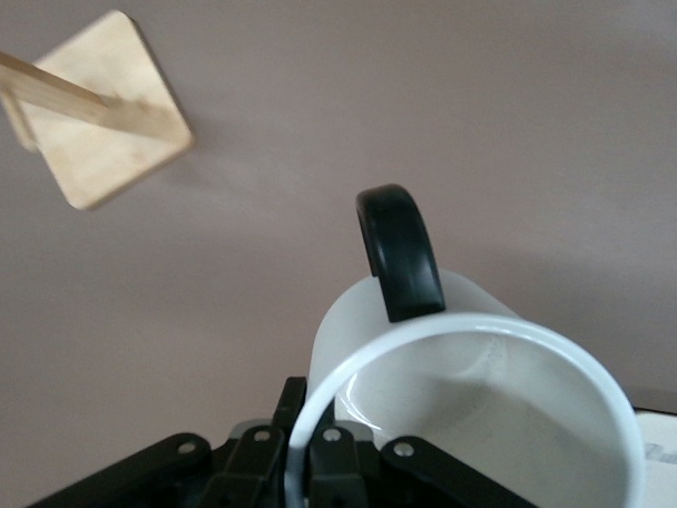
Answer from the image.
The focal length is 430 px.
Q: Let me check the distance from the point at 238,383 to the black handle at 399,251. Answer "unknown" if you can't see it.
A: ~412 millimeters.
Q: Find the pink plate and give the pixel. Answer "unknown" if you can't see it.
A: unknown
